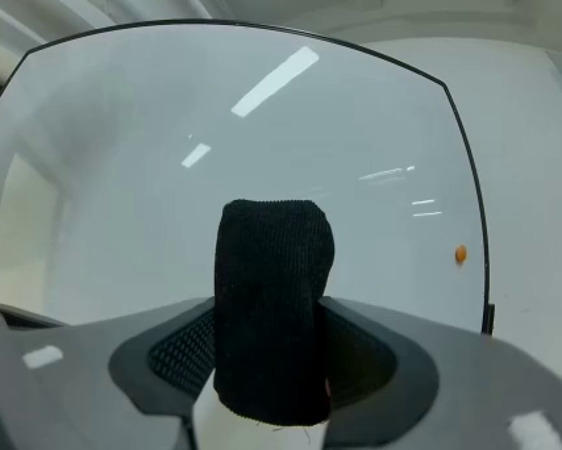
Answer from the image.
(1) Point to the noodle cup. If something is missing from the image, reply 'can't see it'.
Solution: can't see it
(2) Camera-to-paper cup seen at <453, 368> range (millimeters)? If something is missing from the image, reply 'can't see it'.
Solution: can't see it
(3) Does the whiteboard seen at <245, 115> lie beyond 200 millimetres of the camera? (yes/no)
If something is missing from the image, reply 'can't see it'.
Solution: Yes
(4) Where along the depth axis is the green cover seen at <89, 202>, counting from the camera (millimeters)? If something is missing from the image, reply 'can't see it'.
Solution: can't see it
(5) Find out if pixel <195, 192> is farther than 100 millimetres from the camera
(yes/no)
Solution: Yes
